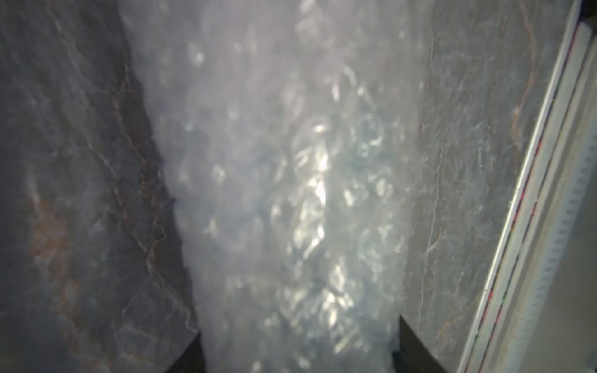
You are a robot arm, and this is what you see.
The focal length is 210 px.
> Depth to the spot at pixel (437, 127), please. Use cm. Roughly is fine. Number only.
13
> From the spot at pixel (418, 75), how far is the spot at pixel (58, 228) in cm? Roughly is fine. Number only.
18
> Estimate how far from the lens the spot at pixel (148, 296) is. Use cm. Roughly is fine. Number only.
9
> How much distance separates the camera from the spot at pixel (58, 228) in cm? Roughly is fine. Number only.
8
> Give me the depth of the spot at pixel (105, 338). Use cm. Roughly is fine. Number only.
9
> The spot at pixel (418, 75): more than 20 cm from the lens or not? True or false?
false
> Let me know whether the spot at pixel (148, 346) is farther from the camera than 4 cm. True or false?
true
